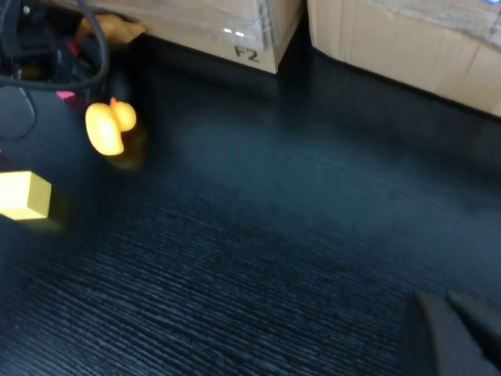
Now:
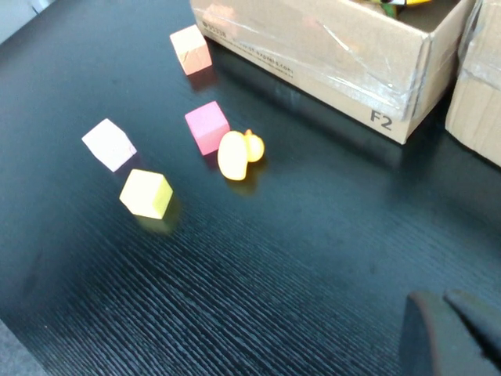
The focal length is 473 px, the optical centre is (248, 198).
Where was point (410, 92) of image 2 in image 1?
[260, 18]
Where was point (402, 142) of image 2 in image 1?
[274, 71]
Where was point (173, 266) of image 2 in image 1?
[73, 264]
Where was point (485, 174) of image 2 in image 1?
[360, 84]
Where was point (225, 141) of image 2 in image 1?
[89, 117]
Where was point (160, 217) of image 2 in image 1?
[44, 216]
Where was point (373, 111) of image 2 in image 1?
[236, 46]
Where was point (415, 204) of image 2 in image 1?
[300, 133]
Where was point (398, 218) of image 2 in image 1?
[286, 151]
